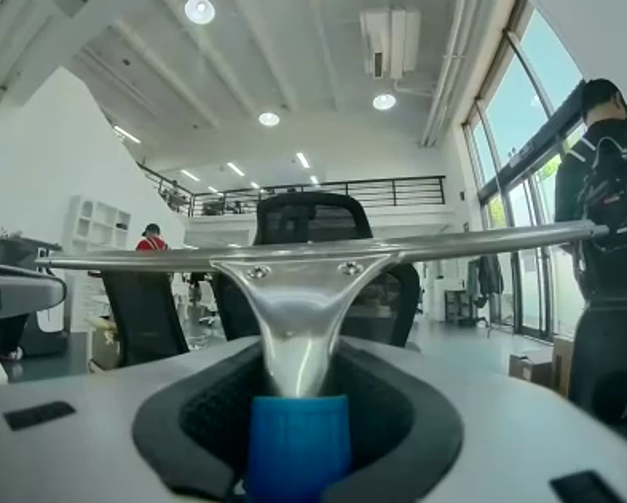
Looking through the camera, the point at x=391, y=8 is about 265.3cm away.
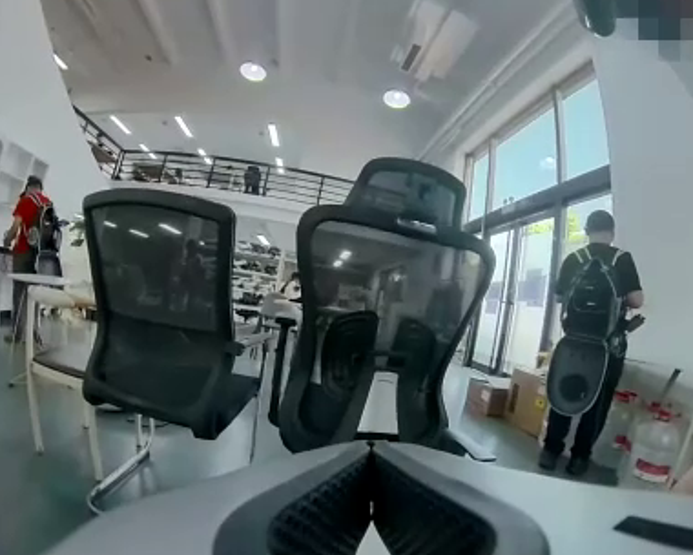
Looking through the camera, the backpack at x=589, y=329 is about 114.8cm away.
